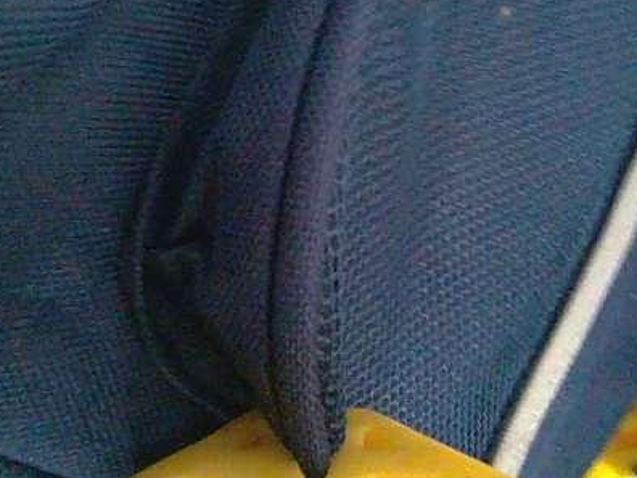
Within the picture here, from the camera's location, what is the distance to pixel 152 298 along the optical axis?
0.280 feet

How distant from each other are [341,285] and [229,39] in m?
0.037

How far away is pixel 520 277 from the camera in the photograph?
0.361 ft

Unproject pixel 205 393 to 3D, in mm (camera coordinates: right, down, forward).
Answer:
(-16, 21, 88)

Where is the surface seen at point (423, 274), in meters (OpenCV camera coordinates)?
(0.016, 0.005, 0.095)

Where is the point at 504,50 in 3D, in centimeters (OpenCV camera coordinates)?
(3.0, -3.1, 10.1)

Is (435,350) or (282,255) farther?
(435,350)

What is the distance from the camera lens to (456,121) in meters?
0.096

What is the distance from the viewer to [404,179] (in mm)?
90

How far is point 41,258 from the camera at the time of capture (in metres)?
0.080

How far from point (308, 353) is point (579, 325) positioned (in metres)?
0.070

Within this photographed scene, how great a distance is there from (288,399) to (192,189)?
30mm

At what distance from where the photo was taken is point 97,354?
8.3cm

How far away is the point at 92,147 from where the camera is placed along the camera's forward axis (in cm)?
8.1

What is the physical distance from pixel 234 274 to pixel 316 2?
0.114 feet

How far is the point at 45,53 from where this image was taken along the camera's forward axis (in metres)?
0.076

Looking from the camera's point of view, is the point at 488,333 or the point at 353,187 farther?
the point at 488,333

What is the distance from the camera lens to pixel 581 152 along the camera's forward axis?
116mm

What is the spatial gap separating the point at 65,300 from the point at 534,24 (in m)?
0.085

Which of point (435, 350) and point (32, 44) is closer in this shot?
point (32, 44)

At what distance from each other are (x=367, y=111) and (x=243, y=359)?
35mm
